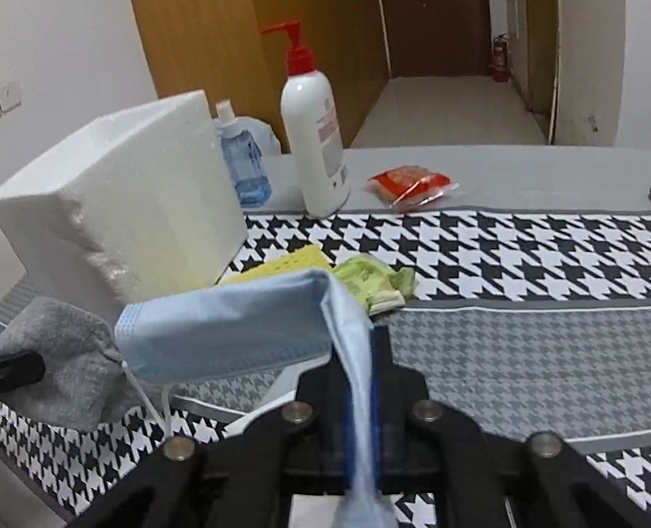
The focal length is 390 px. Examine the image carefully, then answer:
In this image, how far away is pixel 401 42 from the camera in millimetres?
3233

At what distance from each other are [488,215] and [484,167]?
10.1 cm

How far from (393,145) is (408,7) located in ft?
6.13

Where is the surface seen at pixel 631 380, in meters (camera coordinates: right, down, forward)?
(0.196, 0.082, 0.182)

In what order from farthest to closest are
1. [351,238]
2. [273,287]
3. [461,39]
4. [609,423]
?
[461,39] > [351,238] > [609,423] > [273,287]

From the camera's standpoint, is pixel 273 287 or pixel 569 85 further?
pixel 569 85

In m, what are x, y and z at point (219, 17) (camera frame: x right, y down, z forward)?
(-0.427, -0.923, 1.202)

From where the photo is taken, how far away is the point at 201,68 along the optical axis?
1375 mm

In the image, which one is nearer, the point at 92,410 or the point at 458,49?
the point at 92,410

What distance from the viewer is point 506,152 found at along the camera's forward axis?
43.1cm

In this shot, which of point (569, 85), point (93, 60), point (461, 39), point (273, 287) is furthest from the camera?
point (461, 39)

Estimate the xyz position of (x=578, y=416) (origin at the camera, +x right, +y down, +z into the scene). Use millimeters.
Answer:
(148, 95, 180)

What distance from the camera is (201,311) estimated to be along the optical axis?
118 mm

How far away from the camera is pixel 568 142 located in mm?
1535

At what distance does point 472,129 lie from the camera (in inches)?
88.49

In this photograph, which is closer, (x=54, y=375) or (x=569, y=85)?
(x=54, y=375)

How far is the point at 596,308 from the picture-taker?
0.764ft

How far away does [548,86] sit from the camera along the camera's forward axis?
214.8 centimetres

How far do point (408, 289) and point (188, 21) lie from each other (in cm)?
150.3

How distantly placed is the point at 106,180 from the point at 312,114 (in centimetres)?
19.2

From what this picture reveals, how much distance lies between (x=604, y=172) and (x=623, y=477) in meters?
0.36

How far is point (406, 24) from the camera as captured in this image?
121.97 inches

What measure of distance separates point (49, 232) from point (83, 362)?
101 millimetres
